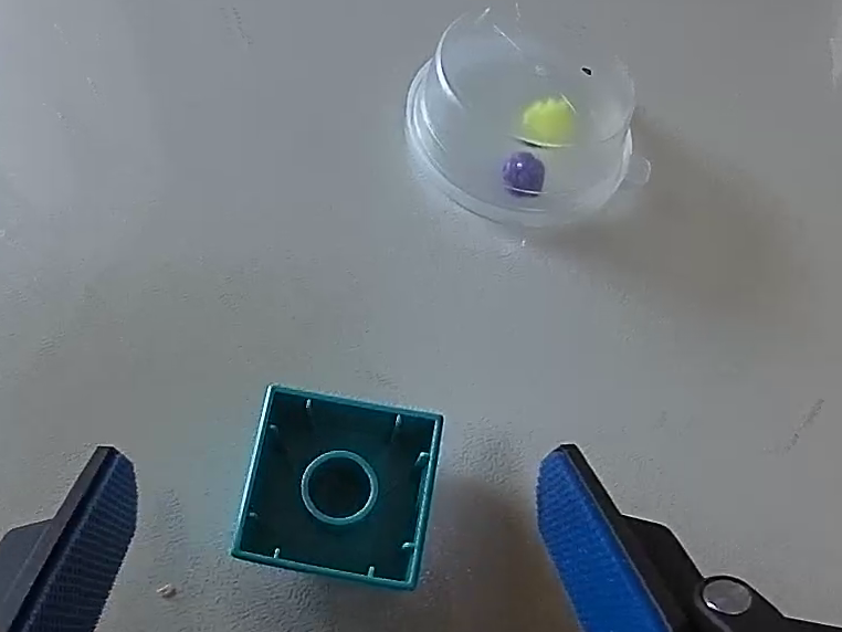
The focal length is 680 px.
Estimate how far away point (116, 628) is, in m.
0.12
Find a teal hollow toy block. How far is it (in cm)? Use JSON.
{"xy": [339, 485], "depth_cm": 11.6}
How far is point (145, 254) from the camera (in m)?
0.16
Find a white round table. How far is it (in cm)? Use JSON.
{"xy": [108, 93], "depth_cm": 18.2}
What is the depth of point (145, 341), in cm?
14.9
